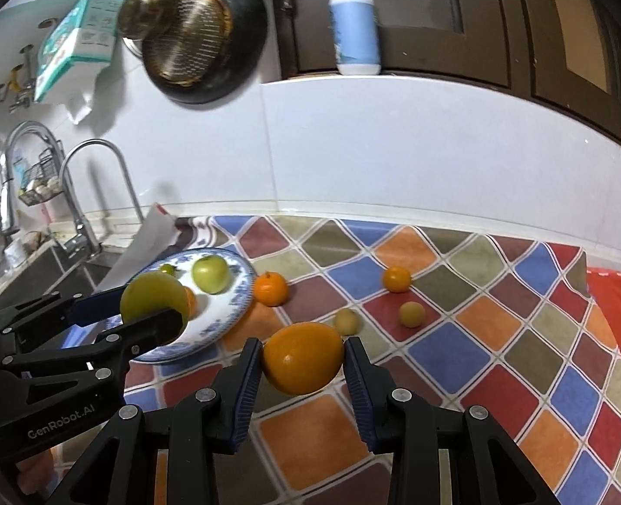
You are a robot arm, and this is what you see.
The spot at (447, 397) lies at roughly nineteen centimetres from the camera.
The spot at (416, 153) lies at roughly thirty-two centimetres from the camera.
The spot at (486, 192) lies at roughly thirty-two centimetres from the camera.
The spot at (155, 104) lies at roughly thirty-seven centimetres from the camera.
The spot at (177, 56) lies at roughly twenty-seven centimetres from the camera.
